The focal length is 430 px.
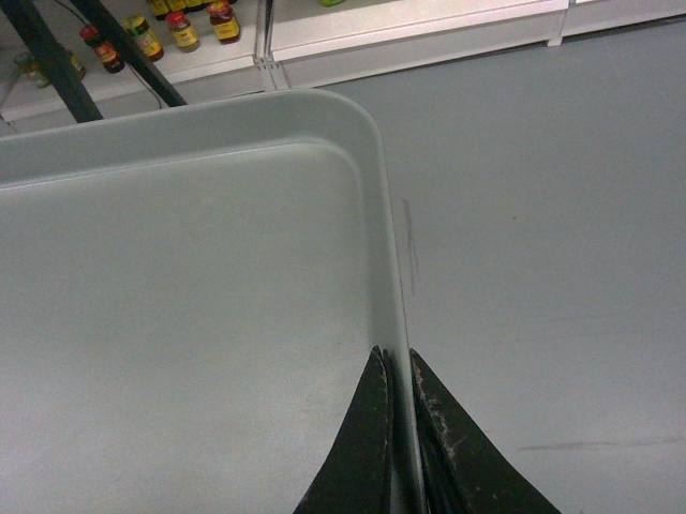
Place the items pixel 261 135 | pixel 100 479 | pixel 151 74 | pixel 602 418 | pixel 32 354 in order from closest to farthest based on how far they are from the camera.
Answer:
pixel 100 479 < pixel 32 354 < pixel 261 135 < pixel 602 418 < pixel 151 74

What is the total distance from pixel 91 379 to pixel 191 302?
33mm

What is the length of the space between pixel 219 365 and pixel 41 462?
4.7 cm

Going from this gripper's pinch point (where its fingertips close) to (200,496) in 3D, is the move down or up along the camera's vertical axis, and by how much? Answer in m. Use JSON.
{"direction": "down", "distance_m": 0.030}

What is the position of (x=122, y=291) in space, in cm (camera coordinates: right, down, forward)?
(-6.9, 0.8, 13.0)

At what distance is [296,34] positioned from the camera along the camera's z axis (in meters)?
1.325

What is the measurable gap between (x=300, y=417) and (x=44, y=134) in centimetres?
13.1

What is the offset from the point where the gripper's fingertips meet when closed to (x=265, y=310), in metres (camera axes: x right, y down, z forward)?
(-0.033, -0.010, 0.019)

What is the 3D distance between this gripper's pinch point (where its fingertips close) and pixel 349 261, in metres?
0.034

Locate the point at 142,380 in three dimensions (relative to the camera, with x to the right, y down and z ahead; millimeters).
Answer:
(-55, 31, 113)

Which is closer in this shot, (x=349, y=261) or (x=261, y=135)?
(x=349, y=261)

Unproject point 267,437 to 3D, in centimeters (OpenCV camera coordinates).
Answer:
(-2.0, 4.1, 10.1)

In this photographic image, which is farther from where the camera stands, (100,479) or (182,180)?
(182,180)

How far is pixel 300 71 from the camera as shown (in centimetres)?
138.6

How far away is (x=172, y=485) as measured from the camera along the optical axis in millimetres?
98

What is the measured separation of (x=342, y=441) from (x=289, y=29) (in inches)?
58.90

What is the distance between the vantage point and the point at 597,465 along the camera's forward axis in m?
0.779

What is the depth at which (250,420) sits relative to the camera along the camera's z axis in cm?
10.4

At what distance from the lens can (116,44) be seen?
999 mm

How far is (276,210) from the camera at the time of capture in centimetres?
13.7

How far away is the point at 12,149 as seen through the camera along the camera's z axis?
0.485 feet

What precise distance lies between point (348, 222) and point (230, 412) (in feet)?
0.206

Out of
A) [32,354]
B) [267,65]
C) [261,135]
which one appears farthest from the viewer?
[267,65]

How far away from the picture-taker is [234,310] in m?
0.121

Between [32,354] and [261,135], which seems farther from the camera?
[261,135]

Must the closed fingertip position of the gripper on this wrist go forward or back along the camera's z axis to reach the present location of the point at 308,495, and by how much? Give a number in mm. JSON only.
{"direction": "back", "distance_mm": 26}

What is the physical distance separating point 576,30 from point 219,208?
5.080 feet
